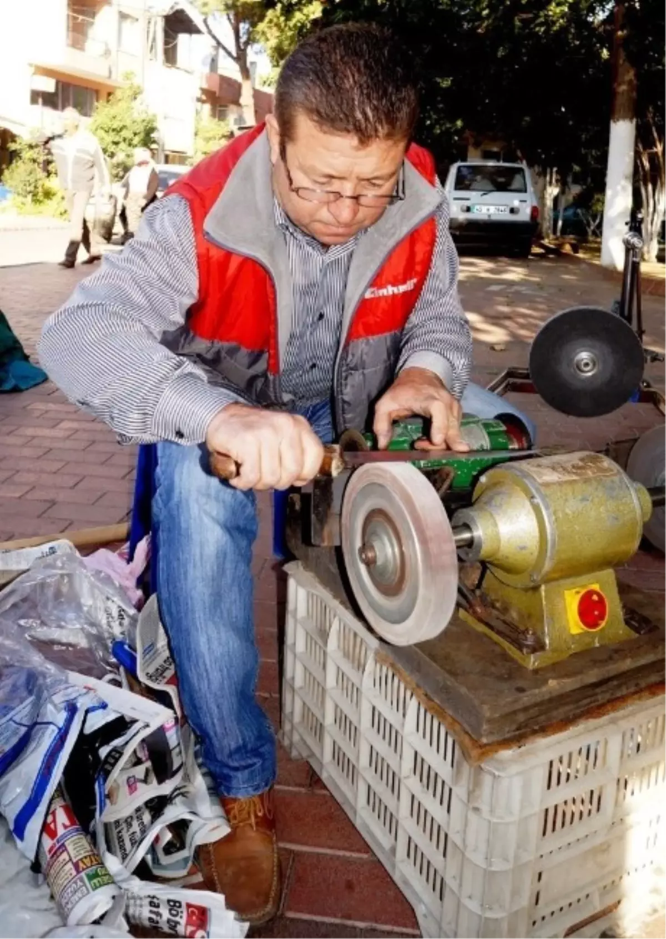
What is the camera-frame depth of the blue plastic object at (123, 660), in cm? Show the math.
Edge pixels: (113, 641), (136, 677)
Real size across the view ≈ 10.6 cm
Size in pixels = √((136 − 113)² + (677 − 641)²) = 43 px
Focal length ≈ 880 px
Depth = focal length × real size ÷ size in pixels = 880 × 10.6 ÷ 43 = 216.9 cm
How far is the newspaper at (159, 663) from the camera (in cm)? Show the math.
Edge pixels: (155, 594), (175, 710)
Real size across the view ≈ 27.0 cm
Size in pixels = √((175 − 155)² + (710 − 594)²) = 118 px
Depth = focal length × real size ÷ size in pixels = 880 × 27.0 ÷ 118 = 201.4 cm
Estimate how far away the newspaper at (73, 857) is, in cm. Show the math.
Edge pixels: (49, 804), (105, 916)
Real size across the view ≈ 23.1 cm
Size in pixels = √((105 − 49)² + (916 − 804)²) = 125 px
Depth = focal length × real size ÷ size in pixels = 880 × 23.1 ÷ 125 = 162.6 cm
